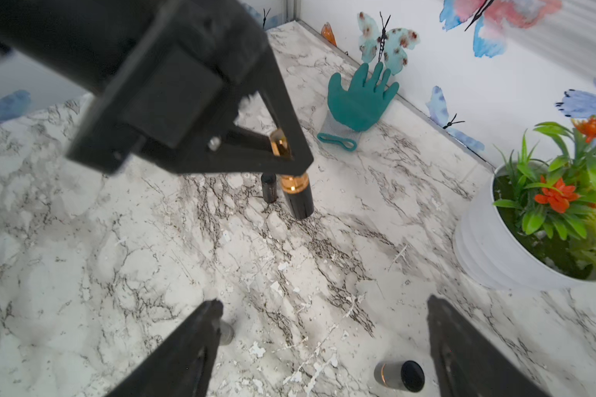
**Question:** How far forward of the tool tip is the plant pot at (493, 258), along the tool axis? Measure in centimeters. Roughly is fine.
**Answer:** Approximately 14 cm.

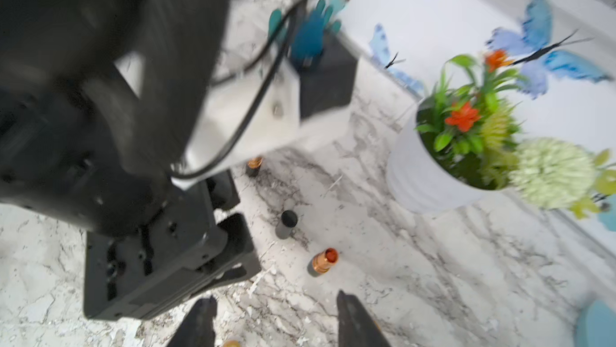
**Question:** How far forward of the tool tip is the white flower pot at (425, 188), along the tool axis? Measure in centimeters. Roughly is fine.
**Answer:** Approximately 23 cm.

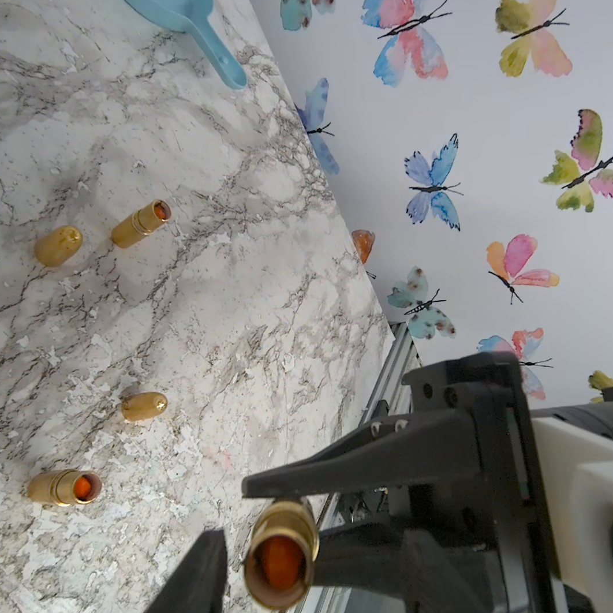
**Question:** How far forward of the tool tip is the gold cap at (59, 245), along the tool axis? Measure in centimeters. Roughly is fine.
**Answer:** Approximately 19 cm.

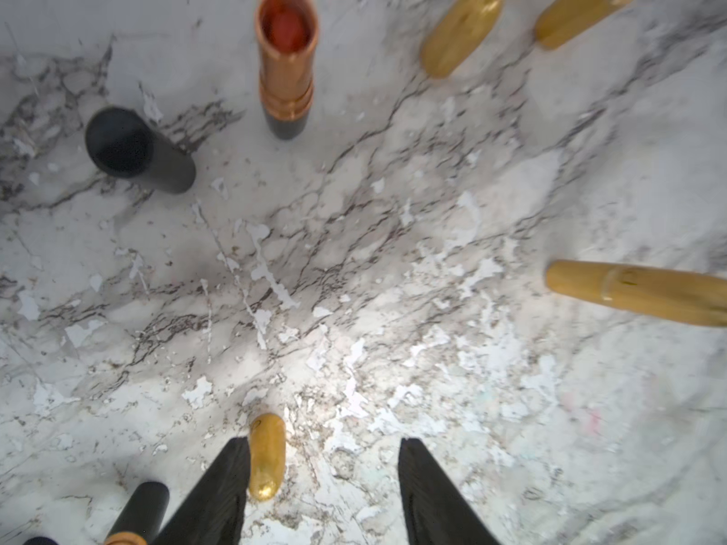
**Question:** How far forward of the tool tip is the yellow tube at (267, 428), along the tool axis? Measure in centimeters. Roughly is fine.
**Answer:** Approximately 4 cm.

